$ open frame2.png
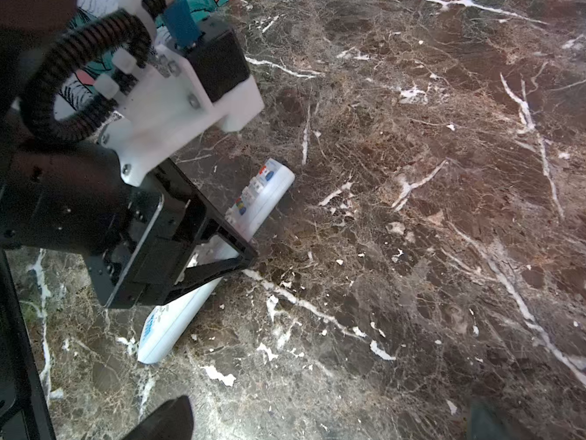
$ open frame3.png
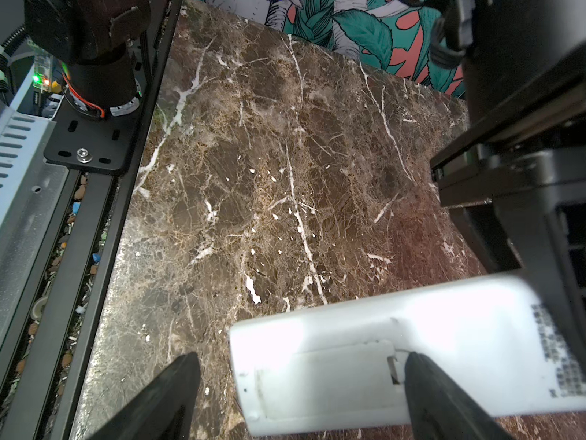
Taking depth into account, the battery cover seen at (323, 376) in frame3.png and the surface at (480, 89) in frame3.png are 0.125m apart.
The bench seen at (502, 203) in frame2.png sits 0.241m from the camera.
